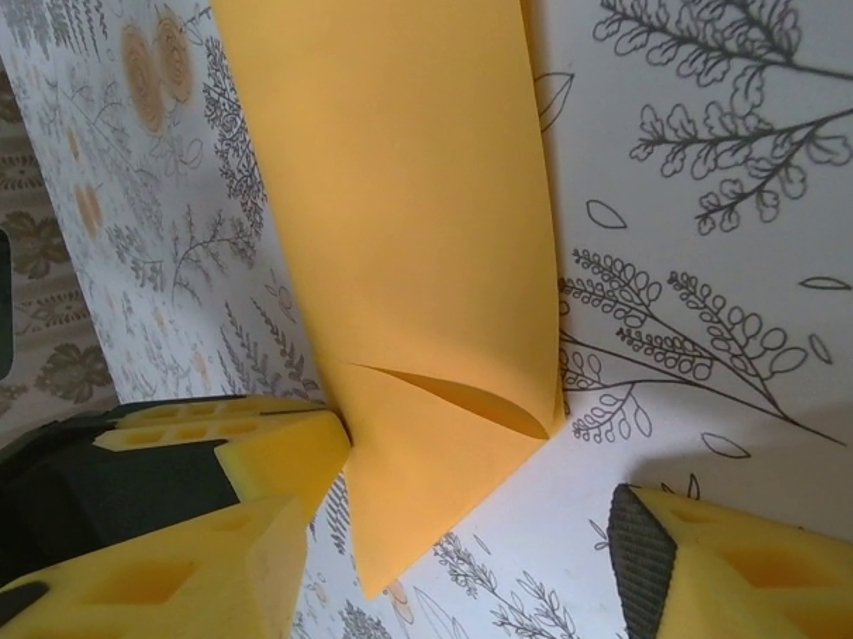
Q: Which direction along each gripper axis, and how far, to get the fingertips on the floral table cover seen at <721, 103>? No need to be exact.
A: 30 mm right, 66 mm up, 1 mm back
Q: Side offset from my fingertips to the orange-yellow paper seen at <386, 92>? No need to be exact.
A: 14 mm left
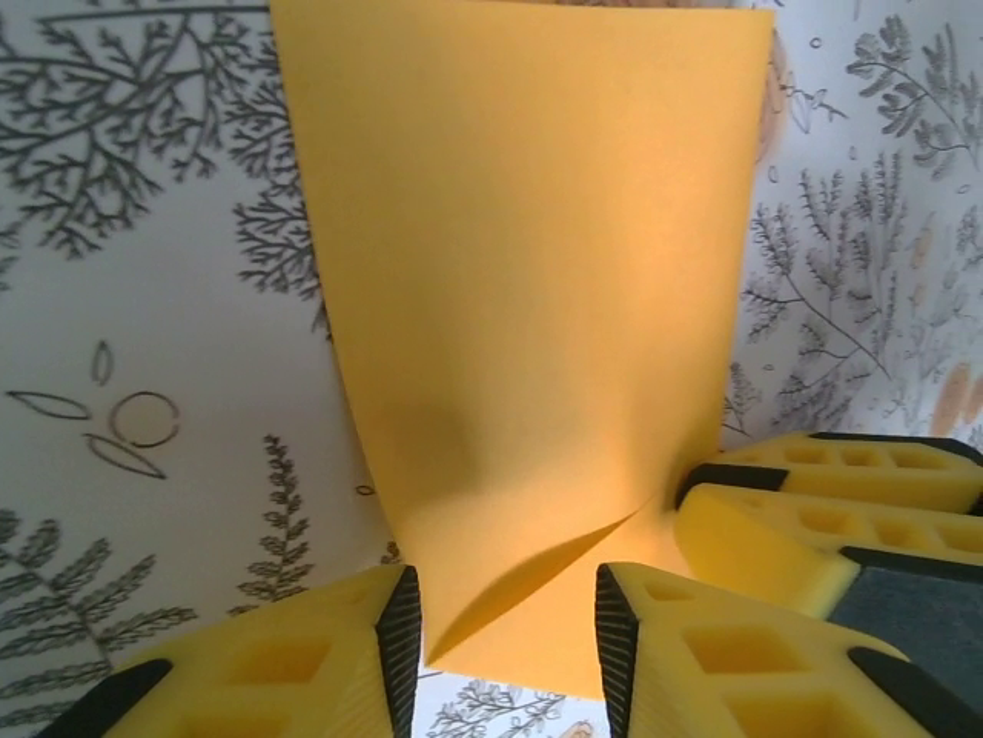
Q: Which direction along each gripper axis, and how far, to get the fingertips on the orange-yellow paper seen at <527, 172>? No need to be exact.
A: 3 mm right, 59 mm up, 28 mm forward
